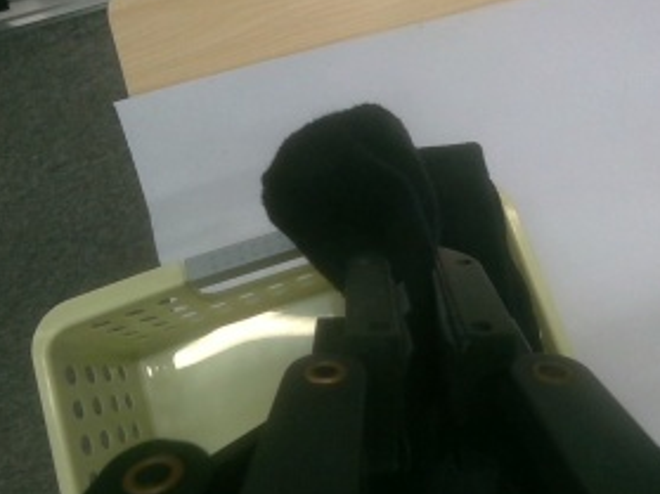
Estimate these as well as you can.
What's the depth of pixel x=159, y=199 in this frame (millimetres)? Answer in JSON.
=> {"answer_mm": 316}
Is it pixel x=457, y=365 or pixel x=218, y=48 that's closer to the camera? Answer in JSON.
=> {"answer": "pixel x=457, y=365"}
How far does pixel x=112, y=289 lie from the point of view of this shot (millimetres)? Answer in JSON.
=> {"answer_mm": 220}
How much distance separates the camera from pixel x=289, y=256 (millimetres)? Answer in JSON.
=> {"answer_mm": 230}
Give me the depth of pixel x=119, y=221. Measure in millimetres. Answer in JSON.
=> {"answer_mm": 1053}
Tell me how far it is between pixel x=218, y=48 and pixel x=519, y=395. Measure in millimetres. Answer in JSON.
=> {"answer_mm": 349}
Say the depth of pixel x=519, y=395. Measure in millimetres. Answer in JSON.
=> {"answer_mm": 68}
